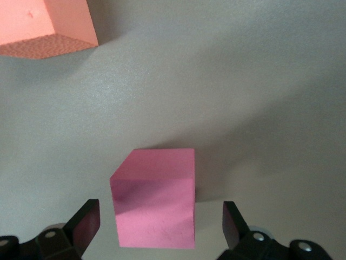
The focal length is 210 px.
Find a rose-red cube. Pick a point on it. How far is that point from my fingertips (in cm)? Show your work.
Where the fingertips would meet: pixel (161, 211), depth ≈ 16.4 cm
Rose-red cube: pixel (155, 208), depth ≈ 15.1 cm
Forward = object depth − fingertip depth = 15.1 − 16.4 = -1.3 cm
Right of the fingertips ≈ -0.4 cm
Down from the fingertips ≈ -0.7 cm
Total distance = √(forward² + right² + down²) = √((-1.3)² + (-0.4)² + (-0.7)²) = 1.5 cm
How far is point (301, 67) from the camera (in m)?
0.170
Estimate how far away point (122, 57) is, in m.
0.182
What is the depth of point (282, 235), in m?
0.216
